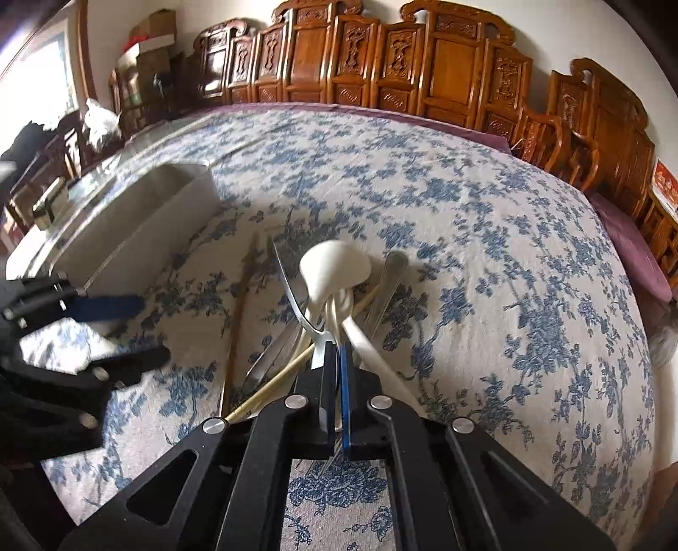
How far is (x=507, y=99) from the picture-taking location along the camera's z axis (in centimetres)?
70.9

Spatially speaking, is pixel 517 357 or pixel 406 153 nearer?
pixel 517 357

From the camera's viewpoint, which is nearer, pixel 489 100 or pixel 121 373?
pixel 121 373

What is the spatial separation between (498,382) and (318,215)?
0.220m

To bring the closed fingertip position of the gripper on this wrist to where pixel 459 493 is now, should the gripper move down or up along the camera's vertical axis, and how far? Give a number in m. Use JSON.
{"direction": "down", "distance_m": 0.016}

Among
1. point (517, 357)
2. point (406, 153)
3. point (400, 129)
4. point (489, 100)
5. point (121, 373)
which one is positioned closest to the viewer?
point (121, 373)

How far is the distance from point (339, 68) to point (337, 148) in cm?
98.6

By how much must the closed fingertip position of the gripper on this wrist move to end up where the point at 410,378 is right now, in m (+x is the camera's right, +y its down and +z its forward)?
(0.045, 0.022, 0.025)

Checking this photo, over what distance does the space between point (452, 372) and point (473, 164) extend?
366mm

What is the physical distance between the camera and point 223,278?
0.206m

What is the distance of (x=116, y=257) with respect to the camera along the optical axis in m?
0.154

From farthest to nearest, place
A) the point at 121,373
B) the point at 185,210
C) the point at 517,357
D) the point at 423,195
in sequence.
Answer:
1. the point at 423,195
2. the point at 185,210
3. the point at 517,357
4. the point at 121,373

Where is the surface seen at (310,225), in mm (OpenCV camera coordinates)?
(-26, -59, 247)

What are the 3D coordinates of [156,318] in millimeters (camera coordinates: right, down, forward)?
(-151, 27, 179)

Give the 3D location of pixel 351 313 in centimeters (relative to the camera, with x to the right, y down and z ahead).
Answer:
(0.9, 1.8, 17.3)

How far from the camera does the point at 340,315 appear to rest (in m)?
0.168

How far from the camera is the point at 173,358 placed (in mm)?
159

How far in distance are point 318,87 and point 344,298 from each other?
130.0 centimetres

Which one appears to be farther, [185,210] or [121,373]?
[185,210]

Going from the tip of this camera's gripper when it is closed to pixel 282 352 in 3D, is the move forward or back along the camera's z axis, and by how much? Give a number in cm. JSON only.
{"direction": "forward", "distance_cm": 3.7}

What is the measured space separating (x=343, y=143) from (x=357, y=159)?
2.80 inches

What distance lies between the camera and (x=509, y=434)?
12.3cm

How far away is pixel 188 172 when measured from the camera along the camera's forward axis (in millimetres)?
259

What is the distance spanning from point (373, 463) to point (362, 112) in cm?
114.2

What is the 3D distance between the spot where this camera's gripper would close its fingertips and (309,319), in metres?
0.047

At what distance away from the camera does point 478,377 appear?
15.1 cm

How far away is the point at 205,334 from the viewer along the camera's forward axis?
0.565ft
